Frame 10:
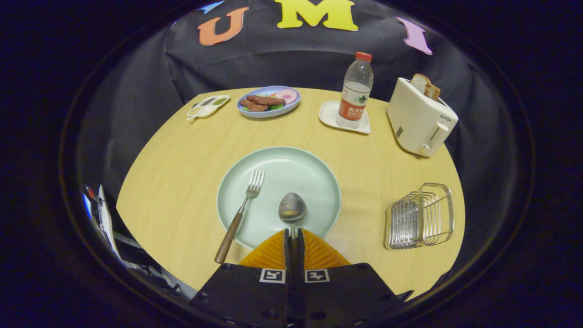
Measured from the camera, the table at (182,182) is 0.257m away.
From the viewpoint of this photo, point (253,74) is 0.555m away.
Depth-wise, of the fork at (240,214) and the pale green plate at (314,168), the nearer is the fork.
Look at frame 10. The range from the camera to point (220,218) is 0.193m.
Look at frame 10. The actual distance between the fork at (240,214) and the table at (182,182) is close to 0.190m.
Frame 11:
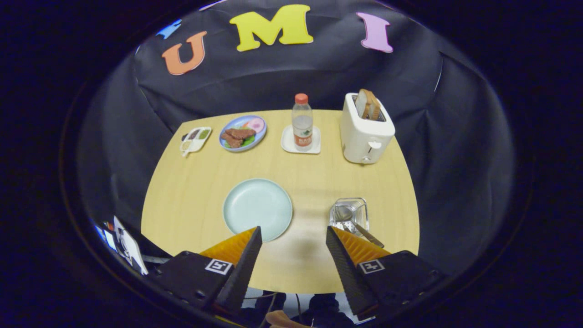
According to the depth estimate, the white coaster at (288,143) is 0.523m from the camera.
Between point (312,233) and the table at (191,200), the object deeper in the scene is the table at (191,200).
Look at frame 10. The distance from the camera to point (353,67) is 0.202m.
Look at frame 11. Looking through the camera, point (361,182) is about 0.423m away.
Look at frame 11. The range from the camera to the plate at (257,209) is 0.394m.
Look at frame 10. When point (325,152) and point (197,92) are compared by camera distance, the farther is point (197,92).
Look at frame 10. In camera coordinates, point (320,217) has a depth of 0.211m.
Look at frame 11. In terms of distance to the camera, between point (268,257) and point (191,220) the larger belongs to point (191,220).
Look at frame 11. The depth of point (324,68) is 0.503m.
